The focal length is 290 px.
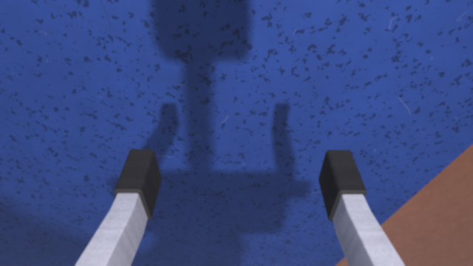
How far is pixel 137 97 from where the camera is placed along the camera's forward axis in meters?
0.228

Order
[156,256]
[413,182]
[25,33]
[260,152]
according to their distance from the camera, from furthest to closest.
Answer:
[156,256]
[413,182]
[260,152]
[25,33]

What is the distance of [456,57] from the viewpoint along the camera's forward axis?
20.1 cm

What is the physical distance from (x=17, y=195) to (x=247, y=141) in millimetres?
266

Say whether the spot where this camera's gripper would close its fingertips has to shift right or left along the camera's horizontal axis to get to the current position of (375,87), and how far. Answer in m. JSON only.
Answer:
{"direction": "right", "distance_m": 0.103}

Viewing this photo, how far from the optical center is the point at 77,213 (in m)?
0.347

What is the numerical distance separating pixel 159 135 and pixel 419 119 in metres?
0.218

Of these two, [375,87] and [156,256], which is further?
[156,256]

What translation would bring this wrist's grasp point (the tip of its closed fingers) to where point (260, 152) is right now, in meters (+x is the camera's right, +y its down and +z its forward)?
(0.020, 0.005, 0.154)

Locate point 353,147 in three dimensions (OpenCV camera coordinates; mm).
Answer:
(104, 12, 263)

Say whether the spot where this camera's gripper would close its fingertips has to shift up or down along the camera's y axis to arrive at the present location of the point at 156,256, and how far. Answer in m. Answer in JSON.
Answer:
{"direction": "down", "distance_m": 0.167}

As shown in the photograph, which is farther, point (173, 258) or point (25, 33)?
point (173, 258)

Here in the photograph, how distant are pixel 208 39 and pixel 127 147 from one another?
132 mm

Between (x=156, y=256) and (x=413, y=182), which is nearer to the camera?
(x=413, y=182)

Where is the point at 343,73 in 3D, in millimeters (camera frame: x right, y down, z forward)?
(77, -43, 211)

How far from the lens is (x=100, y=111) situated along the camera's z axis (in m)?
0.239

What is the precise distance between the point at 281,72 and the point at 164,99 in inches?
3.65

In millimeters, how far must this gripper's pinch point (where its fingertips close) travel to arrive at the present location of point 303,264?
385

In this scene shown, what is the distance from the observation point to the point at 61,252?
0.422m

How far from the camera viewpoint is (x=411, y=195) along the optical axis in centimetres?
31.2

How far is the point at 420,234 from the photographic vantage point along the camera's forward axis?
2.155m

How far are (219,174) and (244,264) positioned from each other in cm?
21.9

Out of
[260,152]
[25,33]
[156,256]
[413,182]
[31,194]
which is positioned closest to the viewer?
[25,33]

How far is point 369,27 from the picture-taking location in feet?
0.616

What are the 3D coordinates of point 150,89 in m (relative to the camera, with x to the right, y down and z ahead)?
(-0.065, -0.033, 0.223)

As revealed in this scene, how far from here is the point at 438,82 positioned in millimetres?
216
